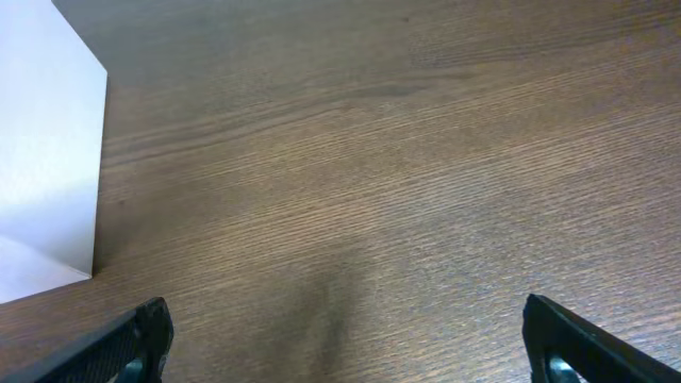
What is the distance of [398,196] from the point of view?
0.698 feet

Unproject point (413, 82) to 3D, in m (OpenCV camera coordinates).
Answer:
(0.058, -0.082, 0.262)

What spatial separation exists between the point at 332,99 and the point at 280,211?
9.8 centimetres

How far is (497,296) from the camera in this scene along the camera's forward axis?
0.584ft

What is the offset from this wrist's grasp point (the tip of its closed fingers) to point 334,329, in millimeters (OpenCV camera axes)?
(-1, 36, 81)

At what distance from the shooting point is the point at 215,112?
26.0 centimetres

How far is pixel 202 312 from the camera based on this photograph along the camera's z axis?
18.5 centimetres

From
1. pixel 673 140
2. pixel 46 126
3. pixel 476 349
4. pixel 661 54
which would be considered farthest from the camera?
pixel 661 54

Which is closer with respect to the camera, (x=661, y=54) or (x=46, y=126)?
(x=46, y=126)

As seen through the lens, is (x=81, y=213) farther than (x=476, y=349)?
Yes

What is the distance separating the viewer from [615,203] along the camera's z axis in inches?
7.86

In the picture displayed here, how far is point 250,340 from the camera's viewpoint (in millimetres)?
176

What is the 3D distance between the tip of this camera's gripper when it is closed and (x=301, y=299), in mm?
95

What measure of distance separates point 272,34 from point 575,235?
275 mm

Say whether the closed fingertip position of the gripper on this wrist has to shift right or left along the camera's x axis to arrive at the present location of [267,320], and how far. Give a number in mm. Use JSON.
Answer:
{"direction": "left", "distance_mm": 36}

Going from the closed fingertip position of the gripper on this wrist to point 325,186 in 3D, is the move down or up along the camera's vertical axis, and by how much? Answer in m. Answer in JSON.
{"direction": "up", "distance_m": 0.037}

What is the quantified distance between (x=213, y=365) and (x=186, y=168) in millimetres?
127

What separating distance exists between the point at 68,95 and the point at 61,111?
0.75 inches

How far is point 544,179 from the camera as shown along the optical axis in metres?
0.21

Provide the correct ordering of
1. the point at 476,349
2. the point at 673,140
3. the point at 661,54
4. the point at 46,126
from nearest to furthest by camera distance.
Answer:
1. the point at 476,349
2. the point at 46,126
3. the point at 673,140
4. the point at 661,54

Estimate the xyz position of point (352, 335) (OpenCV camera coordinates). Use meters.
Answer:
(0.008, 0.073, 0.173)

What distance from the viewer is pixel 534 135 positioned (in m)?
0.23

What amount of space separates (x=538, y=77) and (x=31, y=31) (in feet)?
1.11

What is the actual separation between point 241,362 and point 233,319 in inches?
0.85

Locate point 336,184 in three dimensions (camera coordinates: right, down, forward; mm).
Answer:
(0, -4, 220)

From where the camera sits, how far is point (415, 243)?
196 mm

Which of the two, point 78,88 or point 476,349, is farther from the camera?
point 78,88
